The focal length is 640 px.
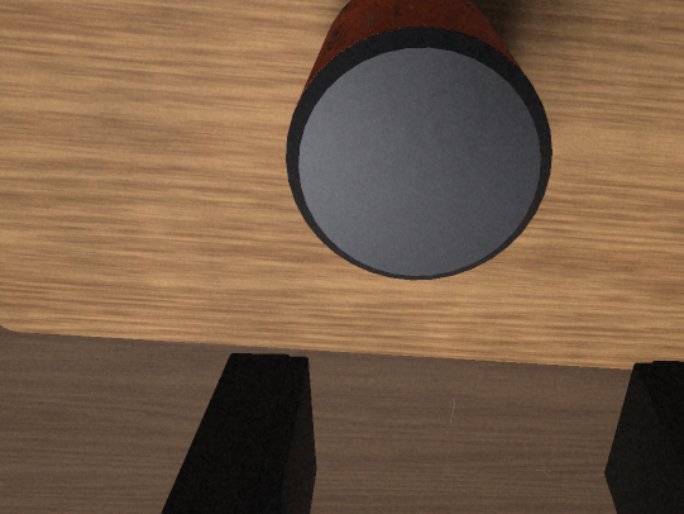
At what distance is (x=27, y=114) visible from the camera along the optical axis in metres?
0.294

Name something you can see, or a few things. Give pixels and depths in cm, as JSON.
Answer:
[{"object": "can", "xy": [417, 136], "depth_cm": 17.1}]

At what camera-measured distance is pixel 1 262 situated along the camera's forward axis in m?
0.332

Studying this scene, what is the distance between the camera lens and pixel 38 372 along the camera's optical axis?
368mm

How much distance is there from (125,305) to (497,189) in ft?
0.746

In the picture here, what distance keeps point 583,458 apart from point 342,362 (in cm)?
16.4

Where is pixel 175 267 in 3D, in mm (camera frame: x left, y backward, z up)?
(81, -327, -5)

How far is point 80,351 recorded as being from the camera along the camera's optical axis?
35.9 cm

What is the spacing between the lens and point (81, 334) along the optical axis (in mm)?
351

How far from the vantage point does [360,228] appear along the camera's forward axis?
18.5 cm

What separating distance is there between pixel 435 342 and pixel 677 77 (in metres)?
0.171

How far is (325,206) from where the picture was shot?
0.183 meters

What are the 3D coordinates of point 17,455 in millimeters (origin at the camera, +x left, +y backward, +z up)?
(190, -401, -117)

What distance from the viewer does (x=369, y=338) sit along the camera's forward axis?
1.118 feet
